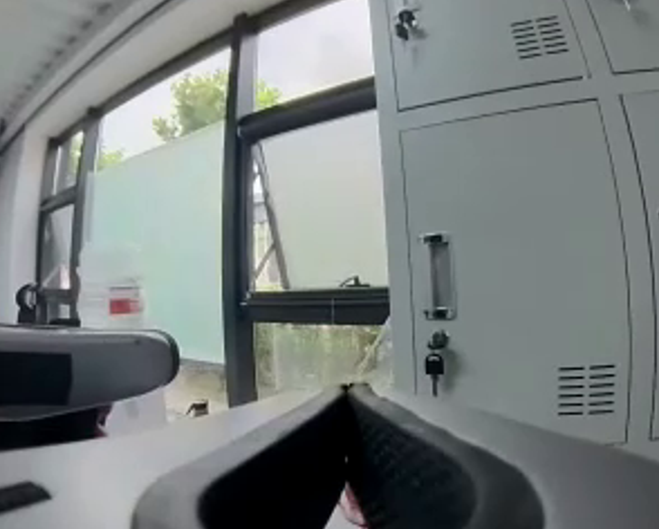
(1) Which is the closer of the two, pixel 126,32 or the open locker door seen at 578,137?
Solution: Not in the image
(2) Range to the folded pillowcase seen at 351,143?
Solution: No folded pillowcase in this image
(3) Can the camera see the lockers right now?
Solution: Yep
